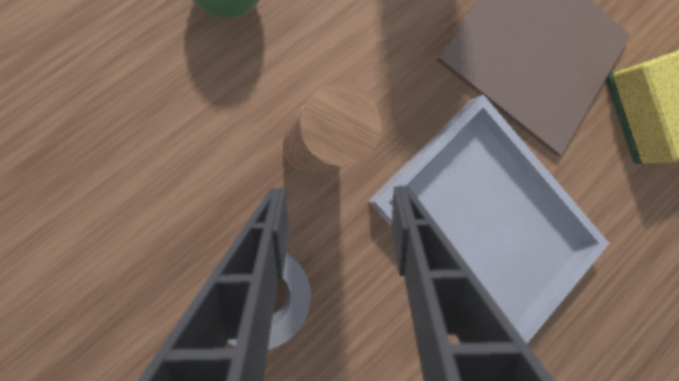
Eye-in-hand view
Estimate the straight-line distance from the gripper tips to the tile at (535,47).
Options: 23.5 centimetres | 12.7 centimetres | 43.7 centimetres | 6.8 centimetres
23.5 centimetres
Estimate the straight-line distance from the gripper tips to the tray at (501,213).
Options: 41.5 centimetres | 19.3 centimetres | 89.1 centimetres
19.3 centimetres
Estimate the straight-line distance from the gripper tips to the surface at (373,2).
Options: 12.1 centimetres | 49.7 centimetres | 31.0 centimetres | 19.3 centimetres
19.3 centimetres
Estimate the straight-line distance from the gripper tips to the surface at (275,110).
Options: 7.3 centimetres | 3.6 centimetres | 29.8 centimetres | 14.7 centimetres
14.7 centimetres
